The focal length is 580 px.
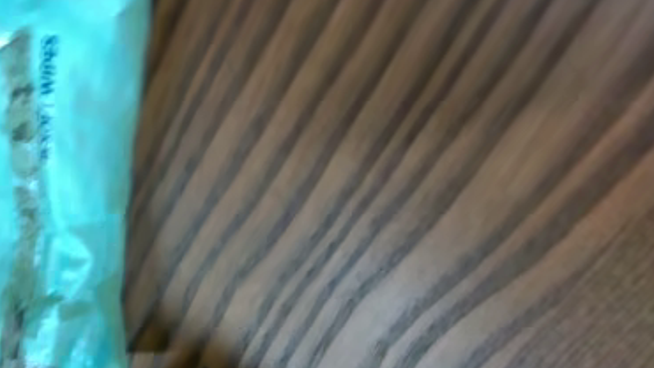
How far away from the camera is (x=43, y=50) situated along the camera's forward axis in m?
0.086

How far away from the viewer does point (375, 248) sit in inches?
5.75

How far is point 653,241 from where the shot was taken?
6.08 inches

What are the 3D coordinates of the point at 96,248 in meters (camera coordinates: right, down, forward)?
(-0.046, 0.013, 0.108)

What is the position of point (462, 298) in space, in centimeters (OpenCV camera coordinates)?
(3.4, 3.0, 15.6)

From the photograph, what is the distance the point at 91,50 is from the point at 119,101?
1.1cm

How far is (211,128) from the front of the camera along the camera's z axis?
0.128 metres

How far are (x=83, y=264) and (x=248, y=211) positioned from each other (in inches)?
1.67

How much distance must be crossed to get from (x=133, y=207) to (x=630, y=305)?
0.130m

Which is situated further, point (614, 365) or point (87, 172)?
point (614, 365)

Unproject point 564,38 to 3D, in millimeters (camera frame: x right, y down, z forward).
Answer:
(49, -31, 130)

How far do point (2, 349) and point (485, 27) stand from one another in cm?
12.2

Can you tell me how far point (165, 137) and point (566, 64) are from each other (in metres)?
0.089

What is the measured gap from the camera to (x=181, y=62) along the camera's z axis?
12.1 cm

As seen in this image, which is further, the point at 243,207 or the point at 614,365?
the point at 614,365

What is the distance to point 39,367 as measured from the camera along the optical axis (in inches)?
4.47

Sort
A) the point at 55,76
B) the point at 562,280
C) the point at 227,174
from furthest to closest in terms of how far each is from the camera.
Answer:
the point at 562,280
the point at 227,174
the point at 55,76

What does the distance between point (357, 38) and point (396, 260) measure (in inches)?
2.23

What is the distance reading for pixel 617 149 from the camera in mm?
143

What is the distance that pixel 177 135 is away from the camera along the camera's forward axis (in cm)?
12.7

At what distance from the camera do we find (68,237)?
0.342 ft

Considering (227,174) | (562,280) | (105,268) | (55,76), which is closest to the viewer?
(55,76)

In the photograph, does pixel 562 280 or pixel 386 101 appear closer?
pixel 386 101
